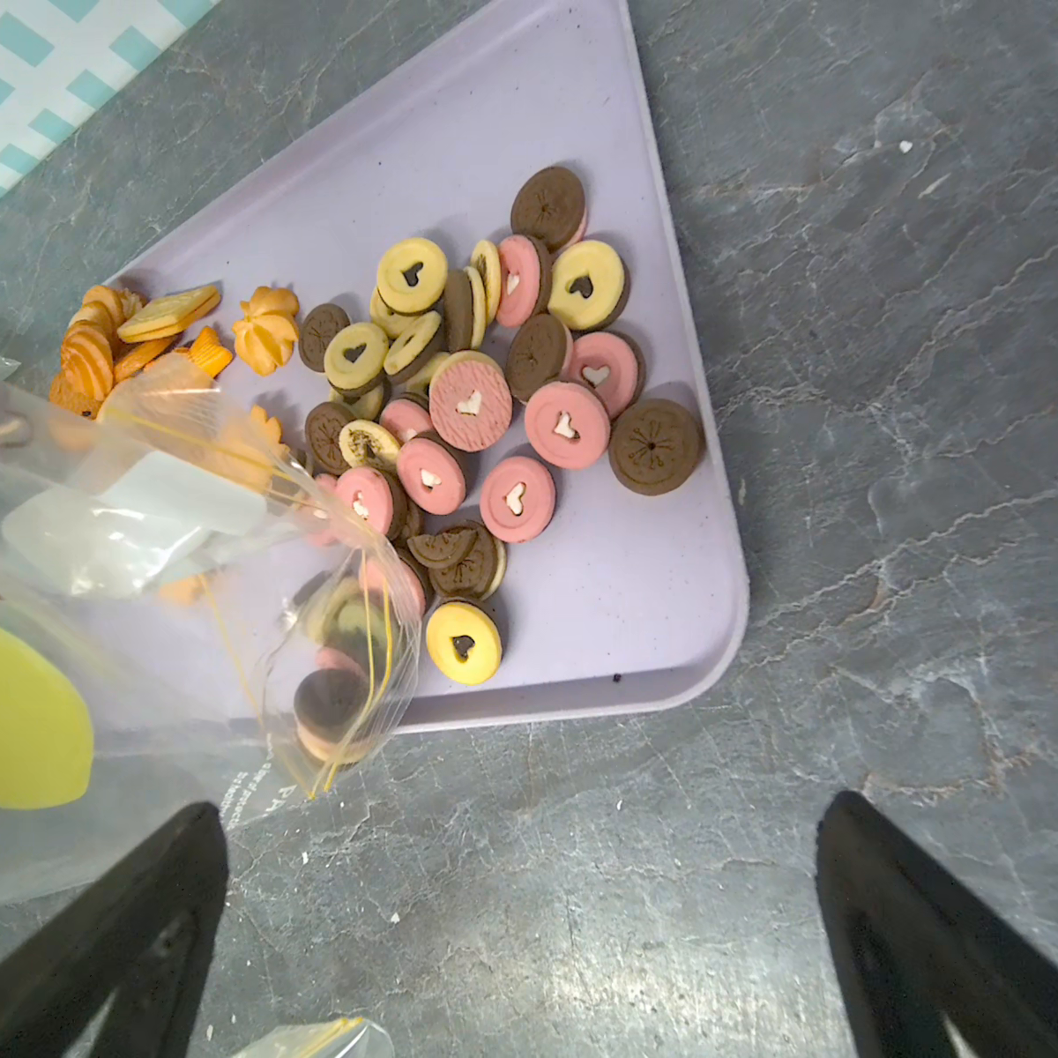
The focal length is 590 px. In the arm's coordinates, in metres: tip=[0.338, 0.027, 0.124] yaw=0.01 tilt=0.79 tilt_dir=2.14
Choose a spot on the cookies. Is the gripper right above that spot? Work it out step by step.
Cookies: pixel (486, 401)
Going straight down, the gripper lands at: (681, 738)
Gap right in the image ≈ -0.063 m
Gap up in the image ≈ 0.111 m
Image right, in the arm's axes = (cos(yaw), sin(yaw)) = (cos(0.01), sin(0.01)) = (1.000, 0.010)
Image up, in the arm's axes = (-sin(yaw), cos(yaw)) = (-0.010, 1.000)
Move = gap right × image right + gap up × image up = -0.063 × (1.000, 0.010) + 0.111 × (-0.010, 1.000) = (-0.064, 0.110) m
Goal = tip + move = (0.338, 0.027) + (-0.064, 0.110) = (0.274, 0.137) m
Length of the move = √((-0.064)² + 0.110²) = 0.127 m
Lined up (within 0.02 m)? 0.127 ≥ 0.02, so no
